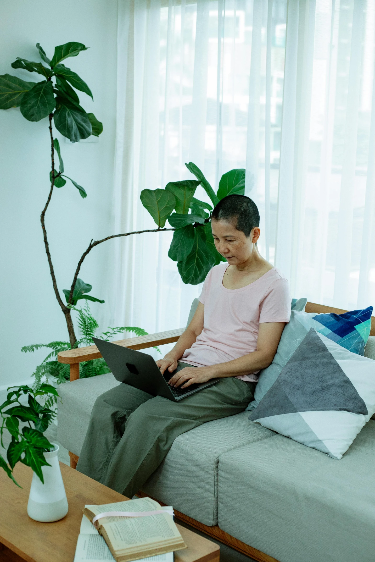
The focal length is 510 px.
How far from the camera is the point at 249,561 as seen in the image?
1727 millimetres

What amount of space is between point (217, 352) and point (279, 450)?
527 millimetres

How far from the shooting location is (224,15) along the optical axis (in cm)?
280

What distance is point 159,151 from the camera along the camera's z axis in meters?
3.26

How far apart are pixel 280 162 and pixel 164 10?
4.58 feet

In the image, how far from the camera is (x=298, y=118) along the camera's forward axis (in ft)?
8.27

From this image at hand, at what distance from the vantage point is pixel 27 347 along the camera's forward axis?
117 inches

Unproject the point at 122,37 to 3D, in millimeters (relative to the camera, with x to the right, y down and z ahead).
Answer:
(-435, -1624, 3391)

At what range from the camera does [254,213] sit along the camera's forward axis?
201cm

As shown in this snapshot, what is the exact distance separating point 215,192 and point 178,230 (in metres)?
0.56

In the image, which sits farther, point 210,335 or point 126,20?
point 126,20

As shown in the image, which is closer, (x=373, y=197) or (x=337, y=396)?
(x=337, y=396)

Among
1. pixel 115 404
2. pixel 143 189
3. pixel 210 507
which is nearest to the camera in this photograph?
pixel 210 507

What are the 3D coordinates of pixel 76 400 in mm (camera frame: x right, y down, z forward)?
(-453, 489, 2078)

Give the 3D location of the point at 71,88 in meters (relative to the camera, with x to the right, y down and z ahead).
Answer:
(-0.64, -1.05, 2.79)

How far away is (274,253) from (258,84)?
2.89ft

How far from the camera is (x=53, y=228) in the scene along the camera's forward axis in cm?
329

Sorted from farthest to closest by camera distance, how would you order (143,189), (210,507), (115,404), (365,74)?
(143,189) > (365,74) > (115,404) > (210,507)

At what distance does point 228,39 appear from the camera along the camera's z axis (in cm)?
281

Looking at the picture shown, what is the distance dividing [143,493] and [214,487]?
0.36 m

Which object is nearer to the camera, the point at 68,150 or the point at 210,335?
the point at 210,335

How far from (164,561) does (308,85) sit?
217cm

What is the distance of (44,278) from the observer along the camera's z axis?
3.28 metres
